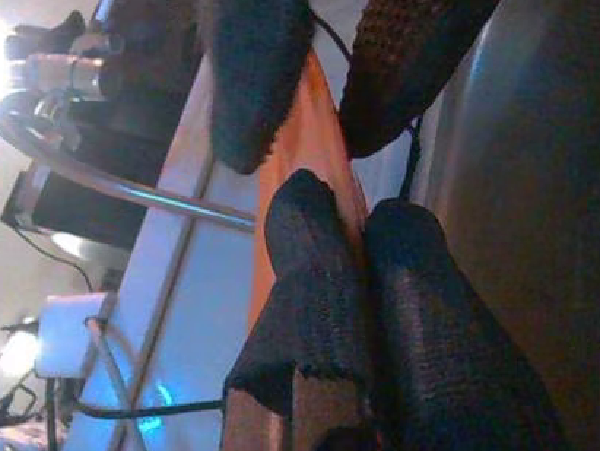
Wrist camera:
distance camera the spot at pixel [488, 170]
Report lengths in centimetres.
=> About 47.7 cm.
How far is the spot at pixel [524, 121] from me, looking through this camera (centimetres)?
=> About 47.9 cm.
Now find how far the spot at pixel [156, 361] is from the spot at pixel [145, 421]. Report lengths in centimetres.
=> About 4.9 cm.
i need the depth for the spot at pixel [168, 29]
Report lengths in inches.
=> About 22.2 in.
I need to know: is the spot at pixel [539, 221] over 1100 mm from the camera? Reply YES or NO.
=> NO.
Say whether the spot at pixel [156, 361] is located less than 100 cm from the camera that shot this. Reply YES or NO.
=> YES.
